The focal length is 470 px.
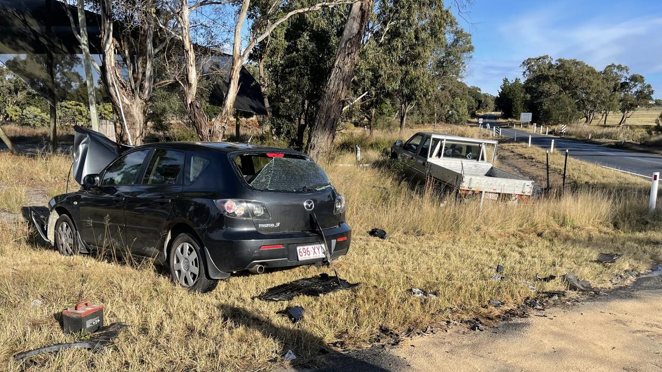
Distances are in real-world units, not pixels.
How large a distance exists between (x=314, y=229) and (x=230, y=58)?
11375mm

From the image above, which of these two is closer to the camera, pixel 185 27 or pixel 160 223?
pixel 160 223

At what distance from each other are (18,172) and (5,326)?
28.3 ft

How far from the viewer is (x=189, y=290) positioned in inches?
181

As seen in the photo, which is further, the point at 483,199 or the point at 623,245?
the point at 483,199

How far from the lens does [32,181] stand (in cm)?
1038

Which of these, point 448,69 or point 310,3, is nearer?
point 310,3

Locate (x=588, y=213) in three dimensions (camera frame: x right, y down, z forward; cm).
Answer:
(481, 51, 874)

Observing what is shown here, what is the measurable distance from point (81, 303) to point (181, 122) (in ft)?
74.8

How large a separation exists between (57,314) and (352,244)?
3901 millimetres

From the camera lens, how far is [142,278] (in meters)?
4.84

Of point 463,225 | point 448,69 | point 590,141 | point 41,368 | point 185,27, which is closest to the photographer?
point 41,368

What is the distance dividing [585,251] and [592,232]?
168 centimetres

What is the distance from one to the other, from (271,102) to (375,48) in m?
5.06

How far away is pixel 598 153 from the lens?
26.9m

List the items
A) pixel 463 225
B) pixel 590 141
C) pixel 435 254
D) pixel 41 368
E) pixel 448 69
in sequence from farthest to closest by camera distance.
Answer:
pixel 448 69, pixel 590 141, pixel 463 225, pixel 435 254, pixel 41 368

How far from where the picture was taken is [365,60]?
62.0ft

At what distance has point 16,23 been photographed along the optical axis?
13731 millimetres

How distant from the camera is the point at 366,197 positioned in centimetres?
998

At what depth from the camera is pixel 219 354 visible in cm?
341

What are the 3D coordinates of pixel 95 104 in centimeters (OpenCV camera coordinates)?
(-602, -208, 1215)

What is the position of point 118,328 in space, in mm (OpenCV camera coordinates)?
(-1670, 1121, 3756)

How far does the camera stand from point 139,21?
12814 mm
